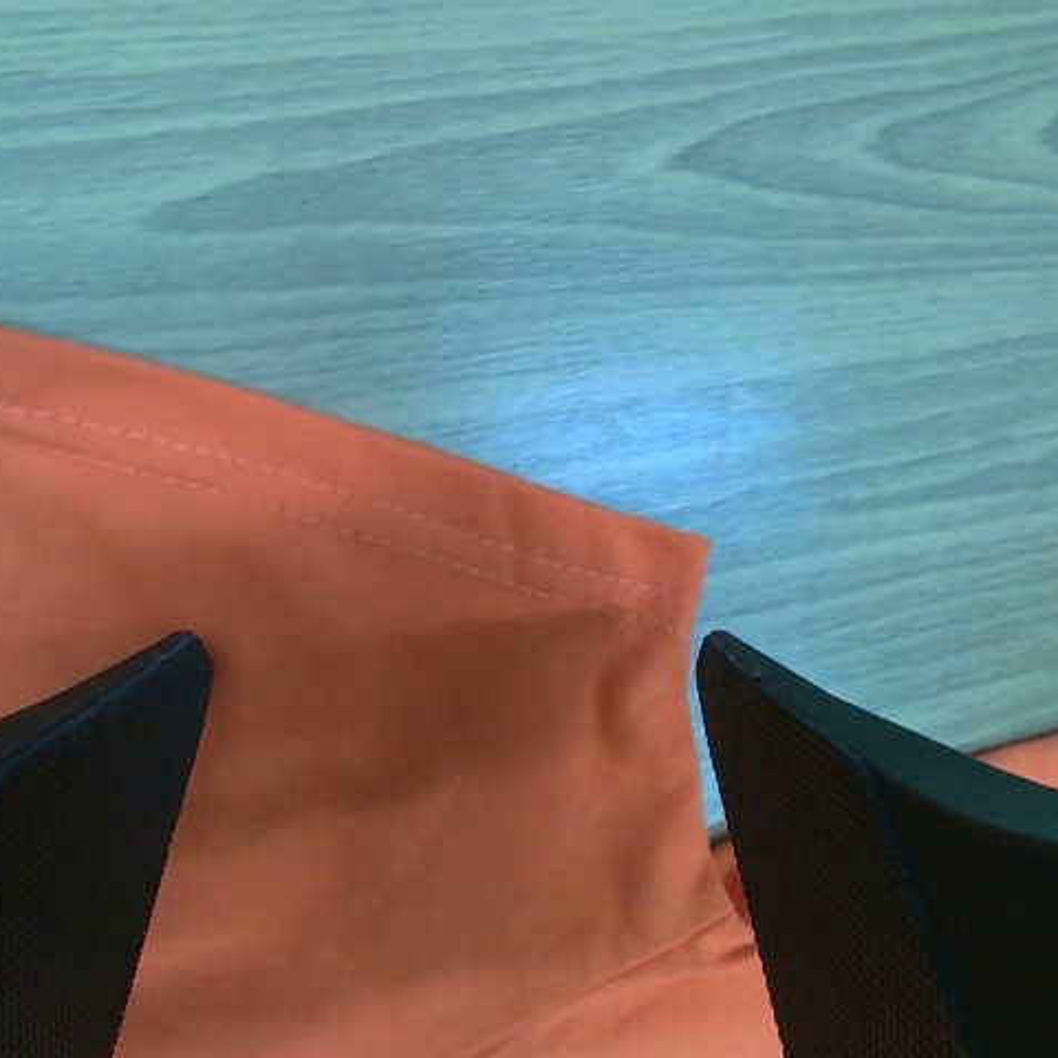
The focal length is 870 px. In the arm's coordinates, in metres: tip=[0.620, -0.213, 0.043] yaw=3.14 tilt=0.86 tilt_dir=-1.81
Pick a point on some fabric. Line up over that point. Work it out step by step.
Fabric: at (441, 854)
Where the gripper would land: (433, 638)
Gap right in the picture ≈ 0.001 m
Gap up in the picture ≈ -0.042 m
Picture right, in the arm's axes = (cos(yaw), sin(yaw)) = (cos(3.14), sin(3.14)) = (-1.000, 0.002)
Picture up, in the arm's axes = (-sin(yaw), cos(yaw)) = (-0.002, -1.000)
Move = gap right × picture right + gap up × picture up = 0.001 × (-1.000, 0.002) + (-0.042) × (-0.002, -1.000) = (-0.001, 0.042) m
Goal = tip + move = (0.620, -0.213) + (-0.001, 0.042) = (0.619, -0.171) m
Length of the move = √((-0.001)² + 0.042²) = 0.042 m
Lined up before moving (within 0.02 m)? 0.042 ≥ 0.02, so no
